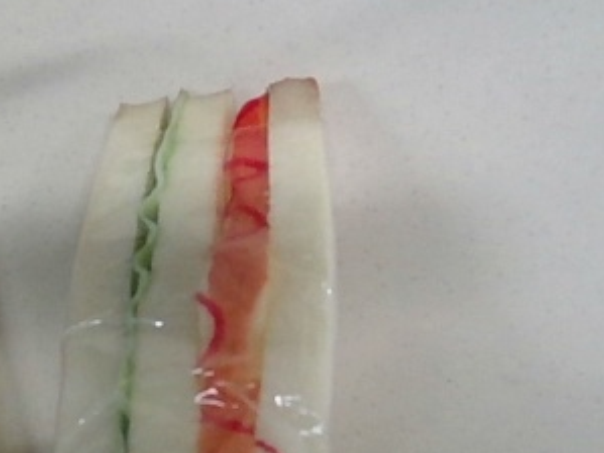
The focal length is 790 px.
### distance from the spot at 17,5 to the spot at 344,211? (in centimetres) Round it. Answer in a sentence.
The Euclidean distance from the spot at 17,5 to the spot at 344,211 measures 9 cm.

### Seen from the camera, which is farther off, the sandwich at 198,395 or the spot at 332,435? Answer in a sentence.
Checking the sandwich at 198,395 against the spot at 332,435, the farther from the camera turns out to be the spot at 332,435.

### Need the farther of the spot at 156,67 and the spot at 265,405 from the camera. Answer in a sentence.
Of the spot at 156,67 and the spot at 265,405, the one farther from the camera is the spot at 156,67.

